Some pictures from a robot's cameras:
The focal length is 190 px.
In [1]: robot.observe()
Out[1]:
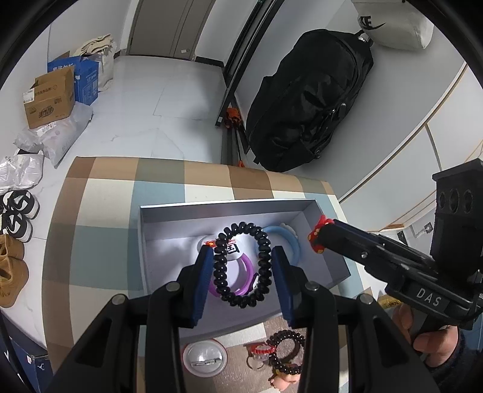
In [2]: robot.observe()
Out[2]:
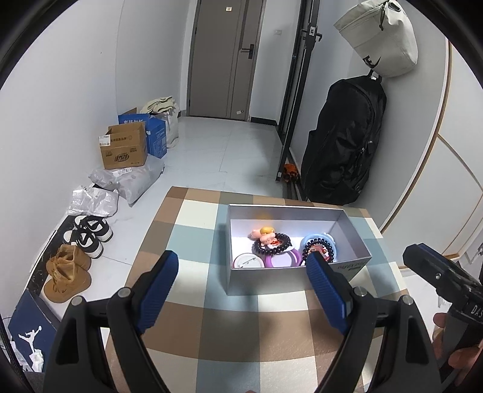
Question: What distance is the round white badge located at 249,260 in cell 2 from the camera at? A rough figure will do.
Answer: Roughly 243 mm from the viewpoint.

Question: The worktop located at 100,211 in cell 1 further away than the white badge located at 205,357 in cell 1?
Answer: Yes

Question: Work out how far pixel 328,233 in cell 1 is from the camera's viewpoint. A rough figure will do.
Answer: That's 129 mm.

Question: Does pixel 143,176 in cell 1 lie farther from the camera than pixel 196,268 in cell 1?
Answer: Yes

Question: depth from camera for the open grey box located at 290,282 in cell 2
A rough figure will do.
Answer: That's 197 mm.

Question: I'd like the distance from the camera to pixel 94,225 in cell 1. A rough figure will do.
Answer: It's about 148 mm away.

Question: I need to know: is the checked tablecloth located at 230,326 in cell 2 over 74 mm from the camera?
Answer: Yes

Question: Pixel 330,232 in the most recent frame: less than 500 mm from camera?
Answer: Yes

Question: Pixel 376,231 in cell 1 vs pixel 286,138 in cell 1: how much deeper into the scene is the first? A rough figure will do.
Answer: My estimate is 509 mm.

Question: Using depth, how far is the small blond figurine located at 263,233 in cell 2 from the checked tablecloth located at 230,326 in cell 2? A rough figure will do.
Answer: My estimate is 133 mm.

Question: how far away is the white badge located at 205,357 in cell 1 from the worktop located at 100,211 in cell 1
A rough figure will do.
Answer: 179 mm

